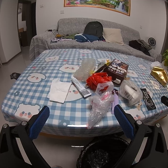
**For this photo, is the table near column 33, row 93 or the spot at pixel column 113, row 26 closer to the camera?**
The table near column 33, row 93

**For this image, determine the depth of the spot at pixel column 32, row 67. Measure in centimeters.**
About 38.2cm

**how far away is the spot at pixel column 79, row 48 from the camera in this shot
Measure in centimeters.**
About 101.1cm

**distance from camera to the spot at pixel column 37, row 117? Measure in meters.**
About 0.075m

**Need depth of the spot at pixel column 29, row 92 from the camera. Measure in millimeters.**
About 246mm

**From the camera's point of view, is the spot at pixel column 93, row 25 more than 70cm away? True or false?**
True

